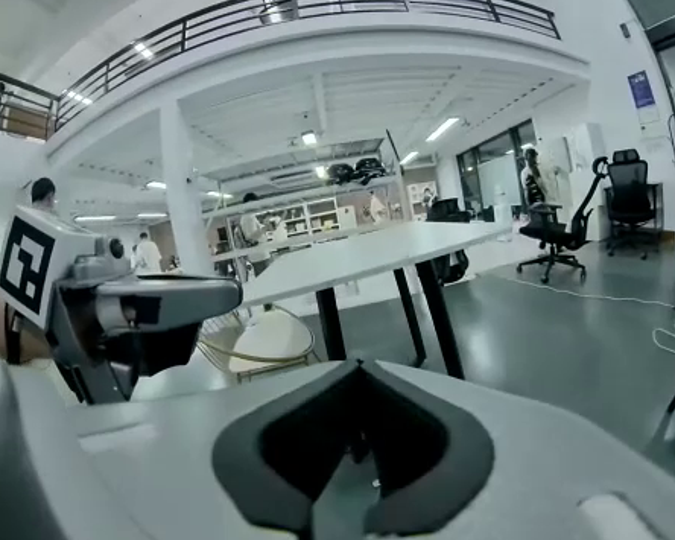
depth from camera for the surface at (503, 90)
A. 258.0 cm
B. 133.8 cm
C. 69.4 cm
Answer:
A. 258.0 cm
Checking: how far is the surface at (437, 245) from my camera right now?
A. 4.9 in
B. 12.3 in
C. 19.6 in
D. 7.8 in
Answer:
C. 19.6 in
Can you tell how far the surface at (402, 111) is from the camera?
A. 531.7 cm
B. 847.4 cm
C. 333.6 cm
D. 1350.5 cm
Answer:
C. 333.6 cm
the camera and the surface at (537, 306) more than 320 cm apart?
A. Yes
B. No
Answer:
B. No
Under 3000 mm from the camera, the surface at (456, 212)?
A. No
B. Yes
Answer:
B. Yes
